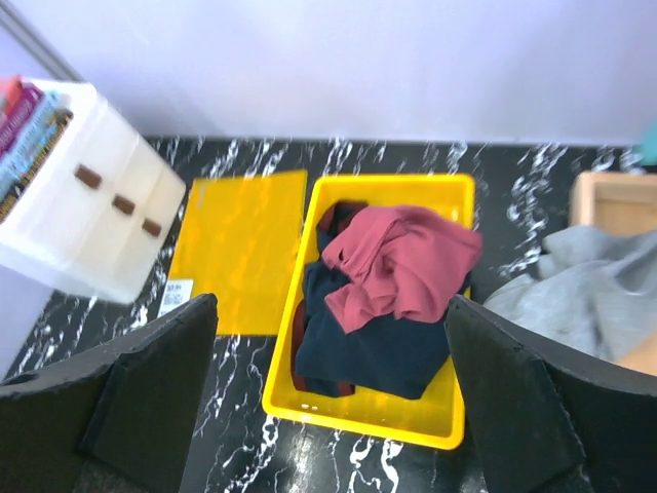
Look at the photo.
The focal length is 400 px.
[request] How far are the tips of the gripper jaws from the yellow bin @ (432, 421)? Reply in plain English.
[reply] Close to 42.5 cm.
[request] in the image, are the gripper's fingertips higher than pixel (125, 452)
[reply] Yes.
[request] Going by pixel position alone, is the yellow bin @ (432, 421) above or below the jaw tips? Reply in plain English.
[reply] The yellow bin @ (432, 421) appears below the jaw tips in the image.
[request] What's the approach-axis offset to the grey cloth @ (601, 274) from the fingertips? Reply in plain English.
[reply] 13.2 cm or so.
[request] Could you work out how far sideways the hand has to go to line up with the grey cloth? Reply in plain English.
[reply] Best guess: 24.3 cm to the right.
